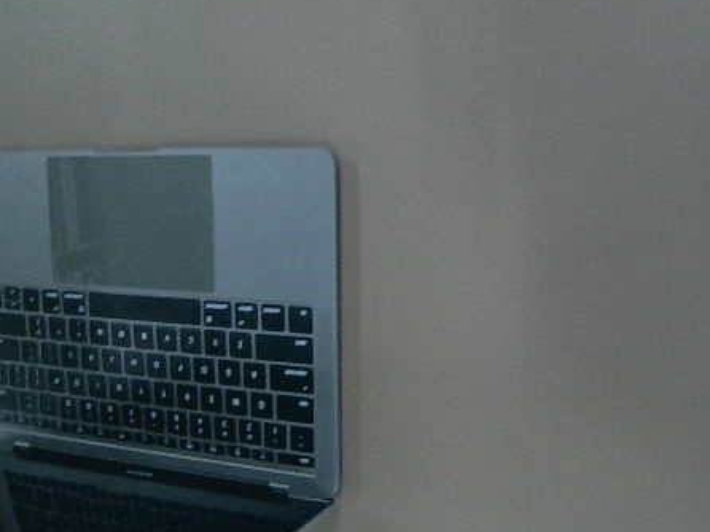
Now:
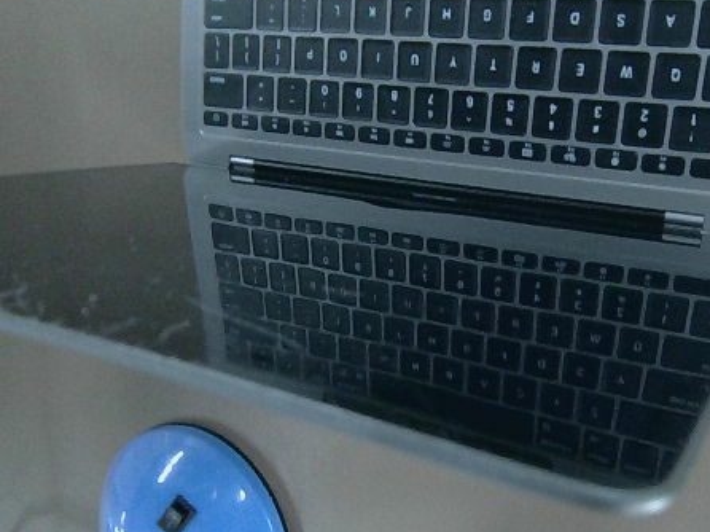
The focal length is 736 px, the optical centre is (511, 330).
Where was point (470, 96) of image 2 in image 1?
[153, 411]
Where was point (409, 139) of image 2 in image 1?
[122, 435]
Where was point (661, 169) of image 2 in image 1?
[262, 458]
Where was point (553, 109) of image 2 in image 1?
[200, 421]
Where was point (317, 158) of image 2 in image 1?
[68, 444]
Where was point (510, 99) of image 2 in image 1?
[176, 414]
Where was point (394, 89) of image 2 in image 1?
[109, 405]
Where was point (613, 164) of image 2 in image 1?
[237, 454]
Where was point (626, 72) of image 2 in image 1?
[235, 401]
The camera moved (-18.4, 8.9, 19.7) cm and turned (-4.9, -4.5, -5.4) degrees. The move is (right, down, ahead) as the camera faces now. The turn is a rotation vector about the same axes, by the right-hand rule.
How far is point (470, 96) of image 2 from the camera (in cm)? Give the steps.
Same point in image 1: (153, 411)
Lens distortion: small
With the camera's turn undone = (153, 411) rotated by (4.9, 4.5, 5.4) degrees = (220, 316)
Disparity in x = 220 - 470 = -250 px
Pixels from centre = 220 - 511 = -291 px
Depth = (focal length · move right - pixels from centre · move ahead) / disparity = (736 · (-18.4) - (-291) · 19.7) / (-250) = (-13542.4 - (-5732.7)) / (-250) = -7809.7 / (-250) = 31.2 cm
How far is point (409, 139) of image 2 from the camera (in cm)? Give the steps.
Same point in image 1: (122, 435)
Lens distortion: small
With the camera's turn undone = (122, 435) rotated by (4.9, 4.5, 5.4) degrees = (190, 336)
Disparity in x = 190 - 409 = -219 px
Pixels from centre = 190 - 511 = -321 px
Depth = (focal length · move right - pixels from centre · move ahead) / disparity = (736 · (-18.4) - (-321) · 19.7) / (-219) = (-13542.4 - (-6323.7)) / (-219) = -7218.7 / (-219) = 33.0 cm
